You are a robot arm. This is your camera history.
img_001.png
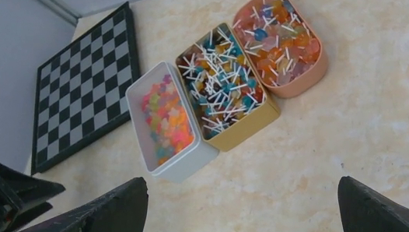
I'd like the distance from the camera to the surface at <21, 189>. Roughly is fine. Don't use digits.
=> fifty centimetres
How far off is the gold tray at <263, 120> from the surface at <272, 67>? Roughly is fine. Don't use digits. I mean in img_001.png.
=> eight centimetres
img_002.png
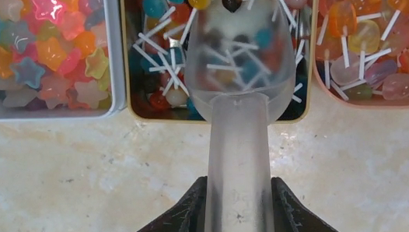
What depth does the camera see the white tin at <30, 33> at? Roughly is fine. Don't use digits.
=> twenty-five centimetres
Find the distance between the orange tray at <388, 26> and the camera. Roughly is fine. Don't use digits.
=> twenty-one centimetres
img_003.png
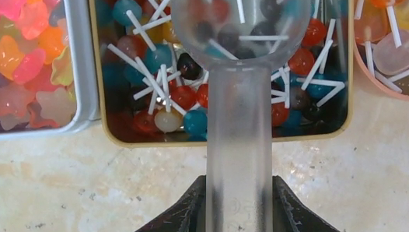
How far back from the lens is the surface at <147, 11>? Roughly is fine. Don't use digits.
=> eighteen centimetres
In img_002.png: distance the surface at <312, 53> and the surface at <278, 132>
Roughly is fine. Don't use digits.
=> eight centimetres
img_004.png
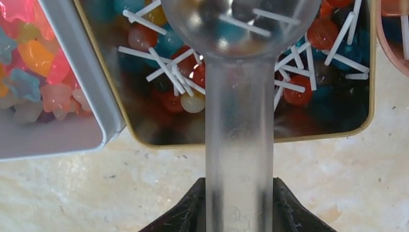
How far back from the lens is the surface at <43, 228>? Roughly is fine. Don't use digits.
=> thirty-two centimetres
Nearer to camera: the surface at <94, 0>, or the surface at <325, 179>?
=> the surface at <94, 0>
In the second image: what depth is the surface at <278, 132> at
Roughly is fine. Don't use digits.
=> twenty-six centimetres
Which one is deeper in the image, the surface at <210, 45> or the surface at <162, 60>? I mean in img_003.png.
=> the surface at <162, 60>
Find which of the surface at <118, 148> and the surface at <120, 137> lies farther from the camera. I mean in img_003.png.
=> the surface at <118, 148>
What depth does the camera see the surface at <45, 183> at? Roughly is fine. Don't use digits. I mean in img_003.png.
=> twenty-two centimetres
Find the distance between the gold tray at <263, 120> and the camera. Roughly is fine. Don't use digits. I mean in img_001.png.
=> forty-nine centimetres
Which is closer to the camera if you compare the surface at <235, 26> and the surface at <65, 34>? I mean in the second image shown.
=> the surface at <235, 26>
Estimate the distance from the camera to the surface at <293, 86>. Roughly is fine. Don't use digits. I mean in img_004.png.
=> sixteen centimetres
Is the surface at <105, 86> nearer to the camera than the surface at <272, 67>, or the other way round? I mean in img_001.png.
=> the surface at <272, 67>
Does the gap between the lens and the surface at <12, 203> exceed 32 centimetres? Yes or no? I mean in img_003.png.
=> no
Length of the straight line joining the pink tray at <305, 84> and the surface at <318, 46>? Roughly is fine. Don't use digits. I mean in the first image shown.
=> six centimetres
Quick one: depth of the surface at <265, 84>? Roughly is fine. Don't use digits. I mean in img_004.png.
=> twelve centimetres
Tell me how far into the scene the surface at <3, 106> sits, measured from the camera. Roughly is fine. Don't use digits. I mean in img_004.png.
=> twenty-two centimetres
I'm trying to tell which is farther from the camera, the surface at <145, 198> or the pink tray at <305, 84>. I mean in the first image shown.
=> the pink tray at <305, 84>
